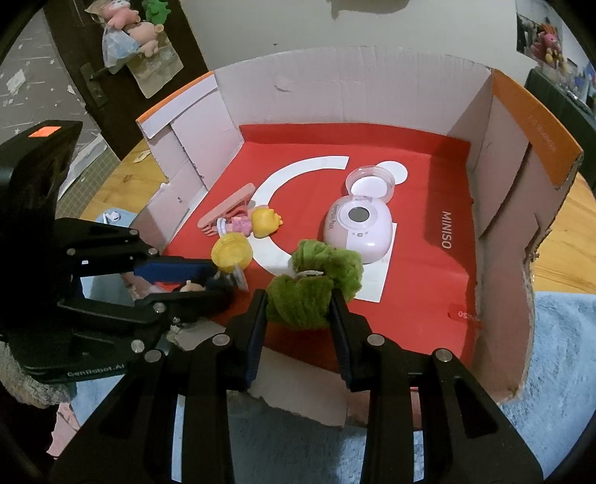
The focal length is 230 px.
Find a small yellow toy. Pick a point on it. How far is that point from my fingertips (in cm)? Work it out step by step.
Where the fingertips would meet: pixel (298, 301), depth ≈ 12.9 cm
Small yellow toy: pixel (265, 220), depth ≈ 17.0 cm
Forward = object depth - fingertip depth = 17.0 - 12.9 = 4.1 cm
Right of the fingertips ≈ -2.4 cm
Down from the fingertips ≈ -4.9 cm
Total distance = √(forward² + right² + down²) = √(4.1² + (-2.4)² + (-4.9)²) = 6.8 cm
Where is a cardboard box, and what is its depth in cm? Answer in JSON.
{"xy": [479, 143], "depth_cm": 14.6}
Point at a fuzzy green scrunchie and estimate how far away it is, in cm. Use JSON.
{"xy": [297, 303], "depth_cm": 10.4}
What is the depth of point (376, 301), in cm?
13.0
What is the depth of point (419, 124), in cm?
16.9
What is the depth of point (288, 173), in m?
0.221
